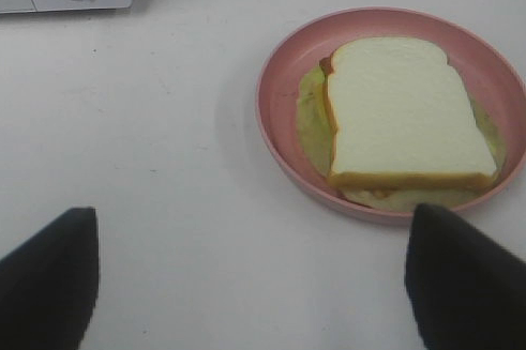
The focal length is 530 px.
To get my fingers lined up with the round pink plate at [280, 100], which way and how far do I move sideways, in m? Use a full sentence.
The off-center distance of the round pink plate at [280, 100] from the gripper centerline is 0.030 m to the right.

In this picture, how far from the camera is the round pink plate at [280, 100], in m? Use a full sentence.
Measured from the camera, the round pink plate at [280, 100] is 0.444 m away.

